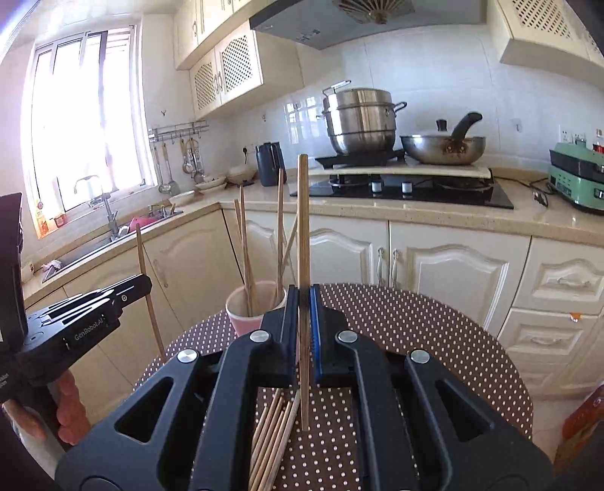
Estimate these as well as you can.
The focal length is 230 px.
Prompt: I'd like the distance from the camera to the surface at (413, 195). I need it in centimetres. Leave out the unit.
Response: 65.0

Prompt: I'd like the distance from the camera to the surface at (431, 133). I need it in centimetres. Leave out the unit.
Response: 60.8

Prompt: I'd like the distance from the camera to the surface at (145, 256). I need it in centimetres. Leave out the unit.
Response: 82.7

Prompt: I'd like the distance from the camera to the surface at (250, 304). I need it in centimetres. Leave out the unit.
Response: 31.0

Prompt: I'd like the distance from the camera to the surface at (470, 171). I need it in centimetres. Leave out the unit.
Response: 51.9

Prompt: I'd like the distance from the camera to the surface at (188, 221). I need it in centimetres. Leave out the unit.
Response: 98.2

Prompt: How much distance separates the camera from the surface at (213, 297) (centimetres)? Leave out the unit.
Response: 112.6

